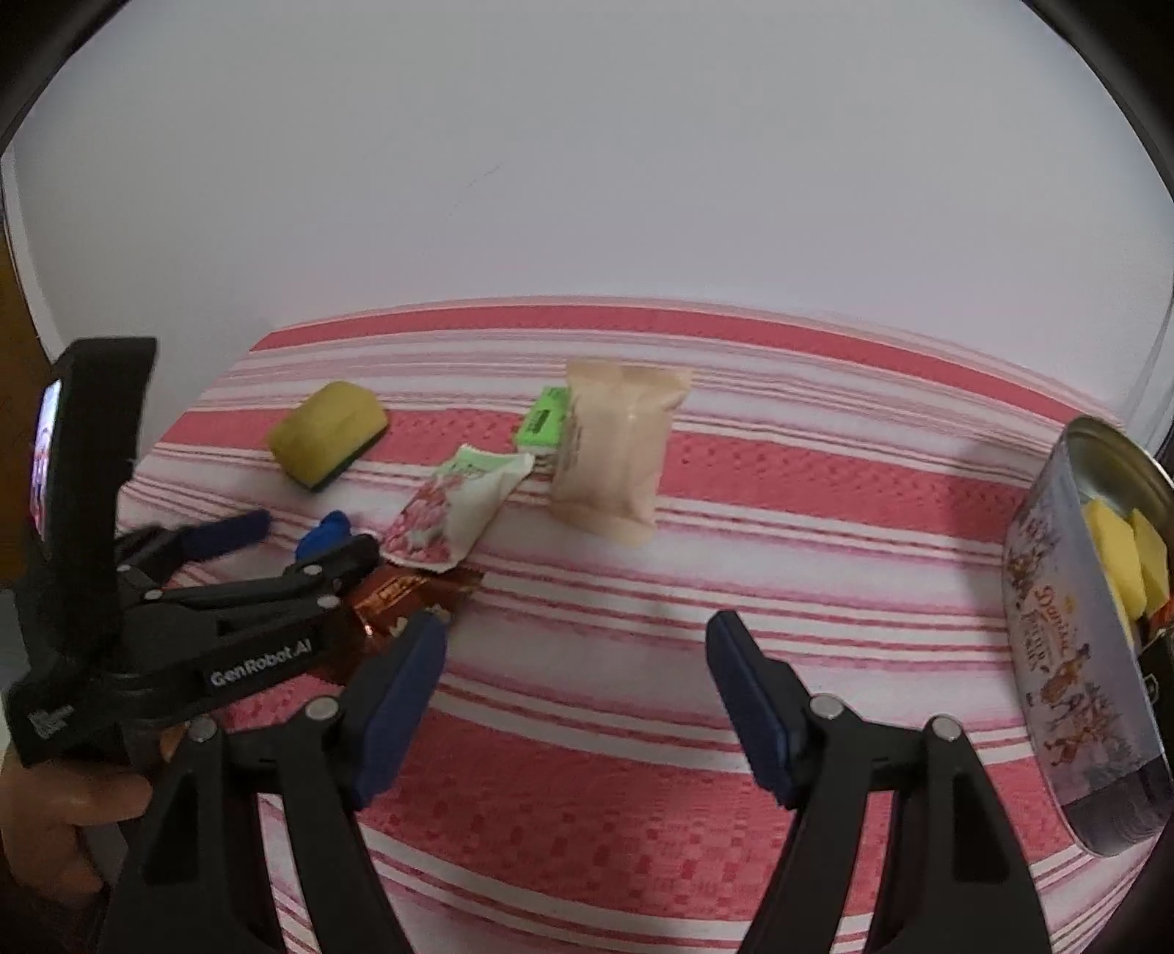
Input: After a horizontal flip of this frame, like a selfie preview, where would the brown foil wrapper at (385, 601) appear: right or left?
[A] left [B] right
Output: [B] right
Input: Along the image's horizontal, which way should someone push the brown foil wrapper at (385, 601) to move it toward the beige snack pouch at (617, 425), right or left?
[A] right [B] left
Output: [A] right
